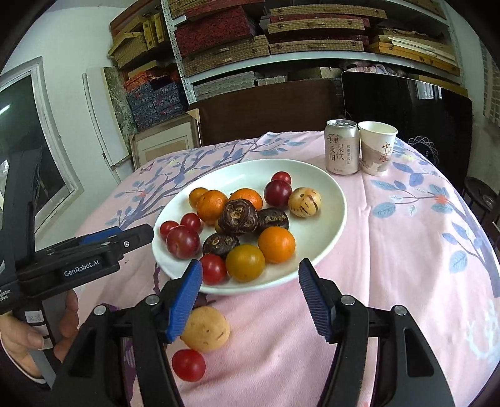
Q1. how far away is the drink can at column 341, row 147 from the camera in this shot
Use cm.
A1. I'd say 28 cm.

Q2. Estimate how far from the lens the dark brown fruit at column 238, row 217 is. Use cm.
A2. 20 cm, roughly.

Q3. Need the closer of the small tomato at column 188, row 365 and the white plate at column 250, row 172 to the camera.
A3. The small tomato.

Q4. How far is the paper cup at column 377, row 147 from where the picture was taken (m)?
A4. Somewhere near 0.25 m.

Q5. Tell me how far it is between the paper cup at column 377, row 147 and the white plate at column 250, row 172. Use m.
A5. My estimate is 0.22 m.

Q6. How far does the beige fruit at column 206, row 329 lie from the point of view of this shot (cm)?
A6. 13 cm from the camera.

